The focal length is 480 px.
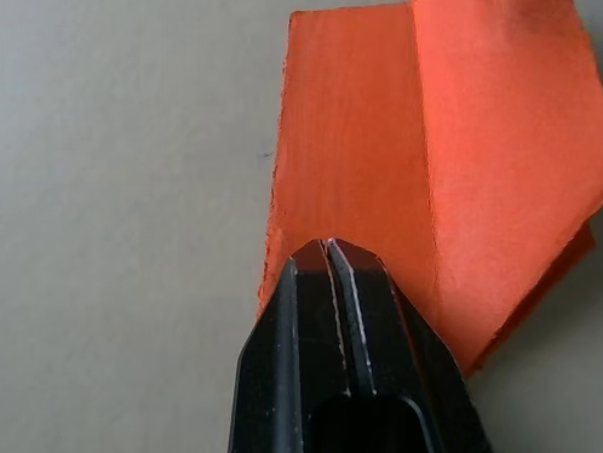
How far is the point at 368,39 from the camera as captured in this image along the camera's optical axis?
0.130m

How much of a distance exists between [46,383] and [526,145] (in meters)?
0.107

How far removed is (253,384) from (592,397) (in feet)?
0.208

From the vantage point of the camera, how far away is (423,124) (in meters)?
0.116

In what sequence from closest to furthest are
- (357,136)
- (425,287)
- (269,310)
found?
(269,310) → (425,287) → (357,136)

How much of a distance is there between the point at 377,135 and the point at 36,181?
8.5cm

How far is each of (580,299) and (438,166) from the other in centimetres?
4.0

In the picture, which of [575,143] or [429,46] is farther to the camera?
[429,46]

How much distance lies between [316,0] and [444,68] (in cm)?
5.1

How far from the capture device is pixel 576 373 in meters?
0.087

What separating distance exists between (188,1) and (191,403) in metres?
0.120

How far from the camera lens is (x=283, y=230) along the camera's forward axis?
0.105 metres

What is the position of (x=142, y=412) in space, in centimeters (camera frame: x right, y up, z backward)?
(-3.0, -3.5, -8.8)

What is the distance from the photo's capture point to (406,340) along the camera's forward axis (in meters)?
0.065

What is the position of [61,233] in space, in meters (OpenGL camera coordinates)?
(-0.056, -0.002, -0.109)

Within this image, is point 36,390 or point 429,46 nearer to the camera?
point 36,390

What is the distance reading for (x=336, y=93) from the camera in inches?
4.79

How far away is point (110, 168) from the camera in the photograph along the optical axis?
0.385 ft

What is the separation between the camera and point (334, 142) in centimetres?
11.5

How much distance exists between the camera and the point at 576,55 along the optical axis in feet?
0.317

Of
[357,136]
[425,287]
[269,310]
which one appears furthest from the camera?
[357,136]

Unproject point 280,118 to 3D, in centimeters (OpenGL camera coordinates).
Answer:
(-0.5, 2.7, -12.1)

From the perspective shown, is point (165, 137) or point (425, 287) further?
point (165, 137)
